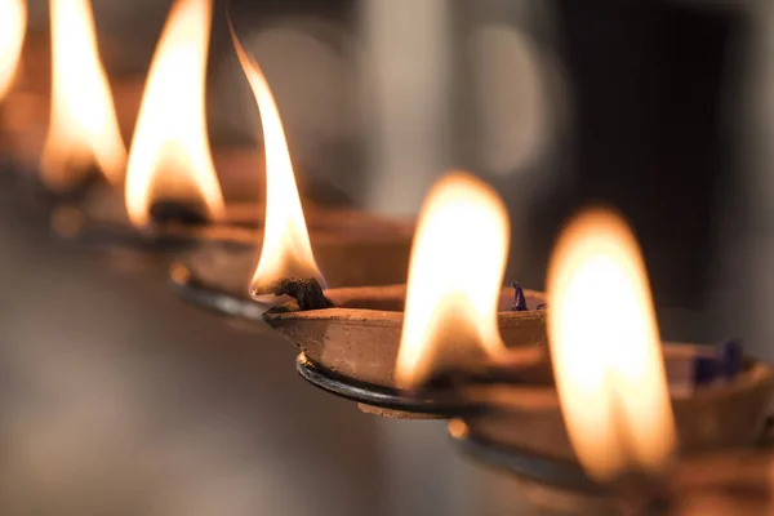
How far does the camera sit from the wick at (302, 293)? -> approx. 372mm
